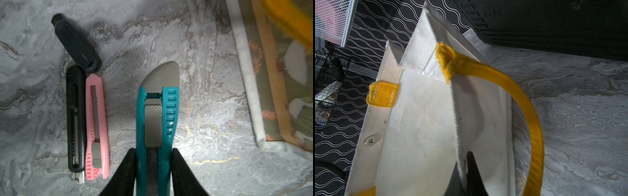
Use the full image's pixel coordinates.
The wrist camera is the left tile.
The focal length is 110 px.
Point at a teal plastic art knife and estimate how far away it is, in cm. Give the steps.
Position in the image: (157, 118)
Edges: (136, 128), (176, 129)
Apparent size = √((176 - 136)² + (129 - 128)²) = 40 px
Actual size ≈ 2.9 cm
Depth = focal length · actual size / apparent size = 110 · 2.9 / 40 = 8.0 cm
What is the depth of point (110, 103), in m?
0.168
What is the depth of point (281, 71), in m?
0.150
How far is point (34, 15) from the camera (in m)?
0.178
